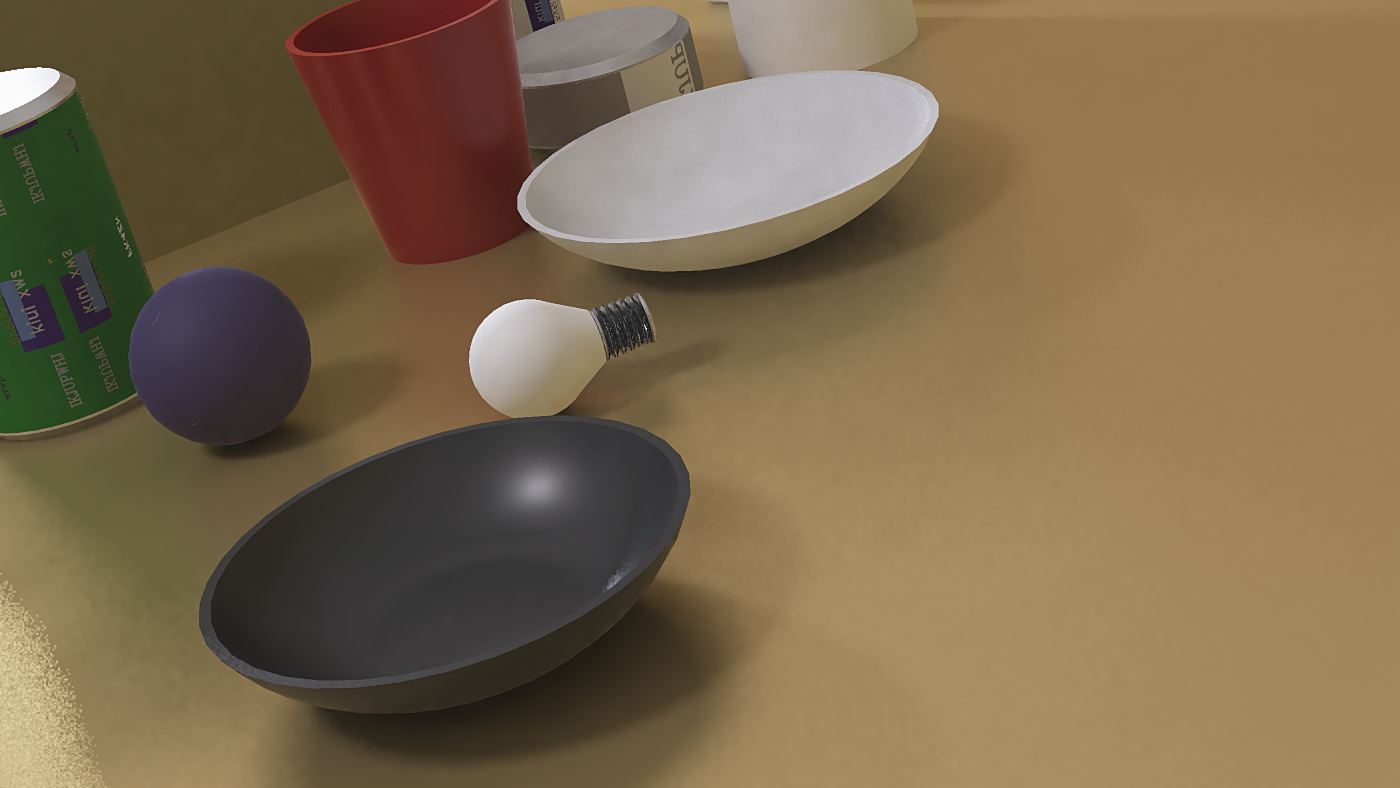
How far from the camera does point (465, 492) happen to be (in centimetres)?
59.0

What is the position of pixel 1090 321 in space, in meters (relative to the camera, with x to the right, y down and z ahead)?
(0.114, -0.021, 0.629)

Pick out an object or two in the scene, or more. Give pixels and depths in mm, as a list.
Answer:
- can (602, 70): 857 mm
- bowl (731, 170): 799 mm

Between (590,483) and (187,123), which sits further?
(187,123)

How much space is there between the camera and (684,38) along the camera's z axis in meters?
0.879

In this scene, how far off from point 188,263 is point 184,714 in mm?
352

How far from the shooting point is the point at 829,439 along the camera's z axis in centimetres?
60.1

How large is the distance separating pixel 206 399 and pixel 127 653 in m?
0.103

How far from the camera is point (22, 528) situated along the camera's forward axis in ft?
2.212

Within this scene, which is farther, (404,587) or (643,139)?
(643,139)

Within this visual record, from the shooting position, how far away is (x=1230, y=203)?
68.0 centimetres

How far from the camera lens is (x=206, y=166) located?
0.882 meters

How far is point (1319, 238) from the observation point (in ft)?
2.108

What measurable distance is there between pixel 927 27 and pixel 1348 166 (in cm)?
26.9

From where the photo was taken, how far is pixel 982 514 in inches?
21.46

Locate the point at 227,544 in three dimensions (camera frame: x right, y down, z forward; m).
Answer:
(-0.138, 0.044, 0.630)

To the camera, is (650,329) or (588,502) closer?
(588,502)

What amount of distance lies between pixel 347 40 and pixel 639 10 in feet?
0.481
